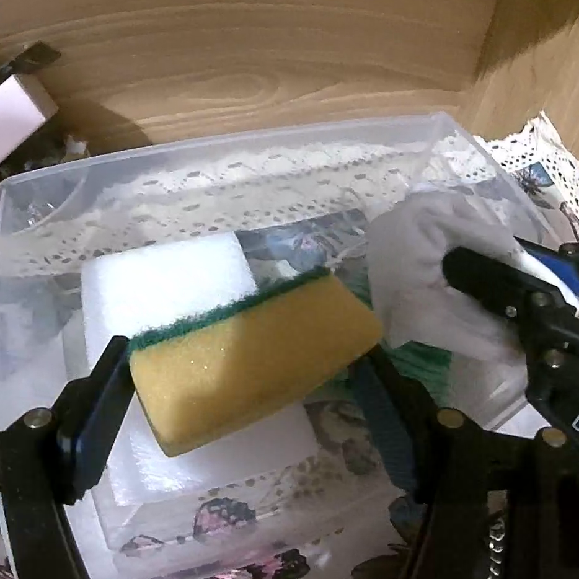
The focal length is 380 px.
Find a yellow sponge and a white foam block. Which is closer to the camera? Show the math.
Yellow sponge: pixel (212, 374), depth ~ 8.9 cm
White foam block: pixel (139, 290), depth ~ 16.4 cm
Comparison: 8.9 < 16.4
Answer: yellow sponge
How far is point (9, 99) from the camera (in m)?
0.16
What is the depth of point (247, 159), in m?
0.19
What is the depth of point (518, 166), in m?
0.30
